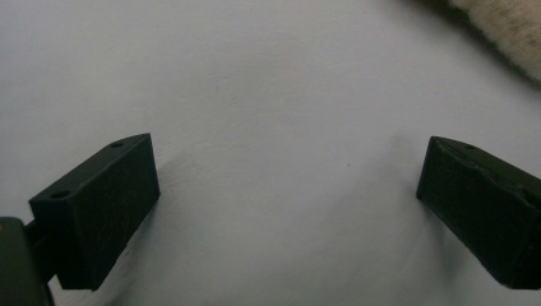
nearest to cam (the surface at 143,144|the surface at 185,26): surface at 143,144
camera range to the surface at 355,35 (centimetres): 13
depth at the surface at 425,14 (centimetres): 14
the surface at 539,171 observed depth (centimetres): 11
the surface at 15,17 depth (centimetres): 13
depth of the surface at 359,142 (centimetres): 11
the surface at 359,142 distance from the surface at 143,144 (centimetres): 8
